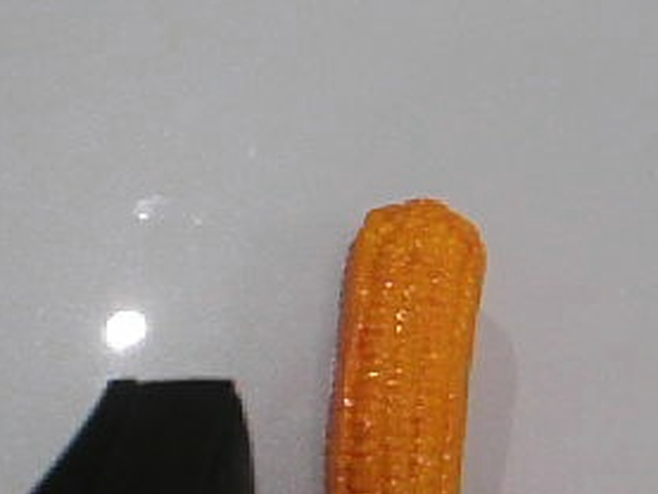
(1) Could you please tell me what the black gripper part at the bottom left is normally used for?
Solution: Gripping and holding objects
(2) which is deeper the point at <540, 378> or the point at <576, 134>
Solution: point at <576, 134>
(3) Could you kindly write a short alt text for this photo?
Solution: An orange ear of corn lies on a pale, shiny surface near a black gripper part.
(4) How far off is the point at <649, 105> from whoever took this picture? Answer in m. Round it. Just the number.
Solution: 0.46
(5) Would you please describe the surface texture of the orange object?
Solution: It is covered in lengthwise rows of small, glossy bumps.
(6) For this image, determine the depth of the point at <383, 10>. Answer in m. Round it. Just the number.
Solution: 0.50
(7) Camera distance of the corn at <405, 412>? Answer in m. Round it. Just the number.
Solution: 0.35
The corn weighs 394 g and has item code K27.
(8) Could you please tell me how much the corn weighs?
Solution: The corn weighs 394 g.
